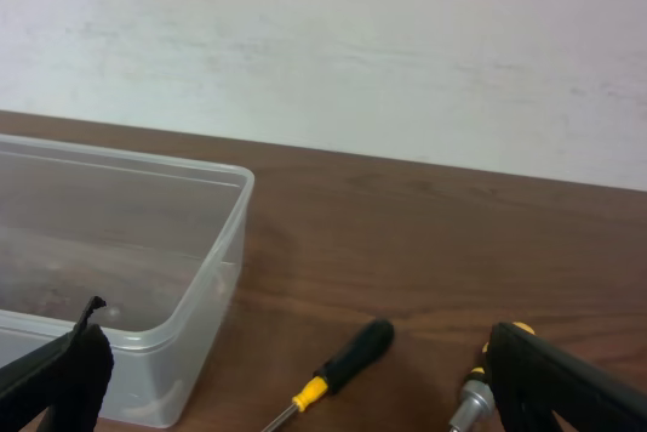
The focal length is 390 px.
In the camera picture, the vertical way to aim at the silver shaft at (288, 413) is down.
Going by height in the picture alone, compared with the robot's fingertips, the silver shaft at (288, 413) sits lower.
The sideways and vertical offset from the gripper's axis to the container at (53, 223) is 23 centimeters left and 9 centimeters down.
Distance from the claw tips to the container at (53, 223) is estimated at 36 centimeters.
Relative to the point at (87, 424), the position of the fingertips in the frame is higher.
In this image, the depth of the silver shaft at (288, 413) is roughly 25 centimeters.
